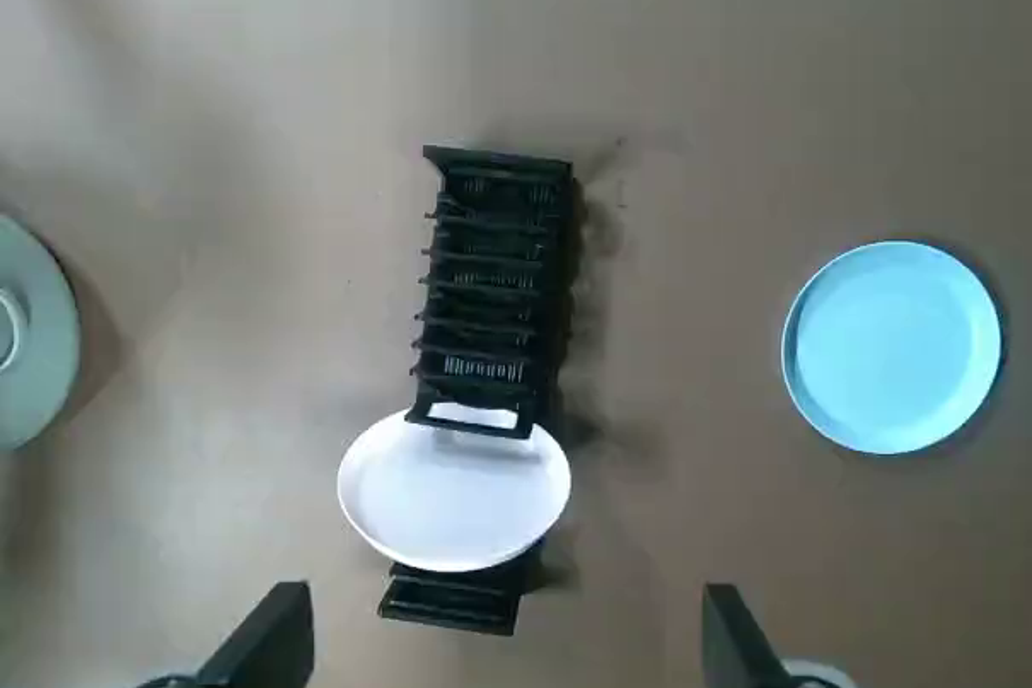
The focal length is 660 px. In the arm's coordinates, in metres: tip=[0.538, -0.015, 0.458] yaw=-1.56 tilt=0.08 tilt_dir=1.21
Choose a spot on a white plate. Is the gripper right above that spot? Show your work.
White plate: pixel (452, 495)
Going straight down, the gripper lands at: (577, 373)
Gap right in the image ≈ -0.100 m
Gap up in the image ≈ -0.092 m
Image right, in the arm's axes = (cos(yaw), sin(yaw)) = (cos(-1.56), sin(-1.56)) = (0.011, -1.000)
Image up, in the arm's axes = (-sin(yaw), cos(yaw)) = (1.000, 0.011)
Move = gap right × image right + gap up × image up = -0.100 × (0.011, -1.000) + (-0.092) × (1.000, 0.011) = (-0.093, 0.099) m
Goal = tip + move = (0.538, -0.015) + (-0.093, 0.099) = (0.445, 0.084) m
Length of the move = √((-0.093)² + 0.099²) = 0.136 m
Lined up (within 0.02 m)? 0.136 ≥ 0.02, so no
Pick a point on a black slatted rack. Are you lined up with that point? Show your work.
Black slatted rack: pixel (495, 272)
Going straight down, the gripper lands at: (577, 373)
Gap right in the image ≈ -0.068 m
Gap up in the image ≈ 0.092 m
Image right, in the arm's axes = (cos(yaw), sin(yaw)) = (cos(-1.56), sin(-1.56)) = (0.011, -1.000)
Image up, in the arm's axes = (-sin(yaw), cos(yaw)) = (1.000, 0.011)
Move = gap right × image right + gap up × image up = -0.068 × (0.011, -1.000) + 0.092 × (1.000, 0.011) = (0.091, 0.069) m
Goal = tip + move = (0.538, -0.015) + (0.091, 0.069) = (0.629, 0.054) m
Length of the move = √(0.091² + 0.069²) = 0.114 m
Lined up (within 0.02 m)? 0.114 ≥ 0.02, so no
